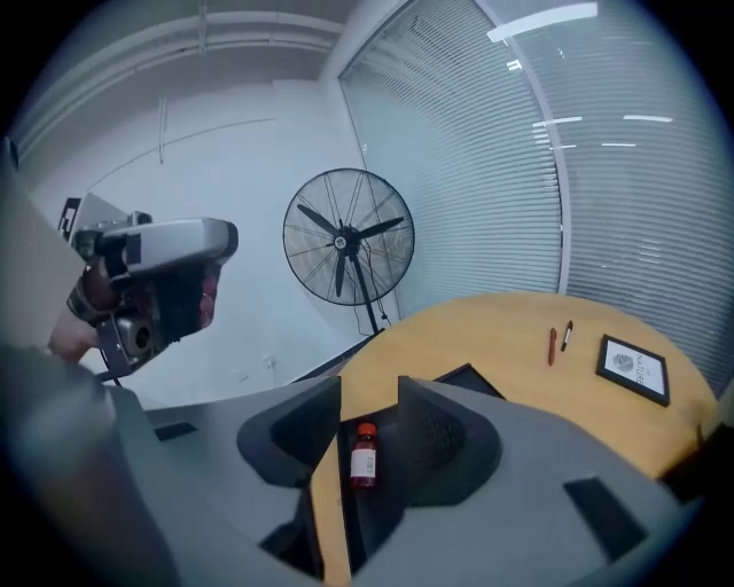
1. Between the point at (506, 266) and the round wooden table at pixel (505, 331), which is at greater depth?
the point at (506, 266)
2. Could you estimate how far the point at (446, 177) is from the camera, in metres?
0.710 metres
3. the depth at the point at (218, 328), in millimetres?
943 millimetres
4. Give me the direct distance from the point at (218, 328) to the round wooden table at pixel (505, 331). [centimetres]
150.1 centimetres
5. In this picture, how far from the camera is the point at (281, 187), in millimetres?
1004 millimetres
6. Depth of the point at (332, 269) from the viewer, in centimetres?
102.0 centimetres
